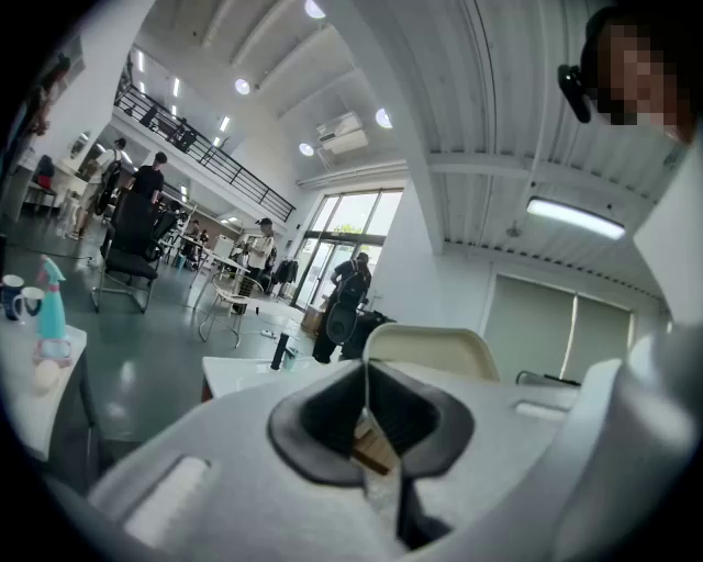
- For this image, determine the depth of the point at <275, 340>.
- ~2.03 meters
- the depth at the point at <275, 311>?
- ~3.44 meters
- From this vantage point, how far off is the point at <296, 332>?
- ~2.73 meters
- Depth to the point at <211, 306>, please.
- ~2.00 meters
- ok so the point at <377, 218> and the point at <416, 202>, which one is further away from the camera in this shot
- the point at <377, 218>
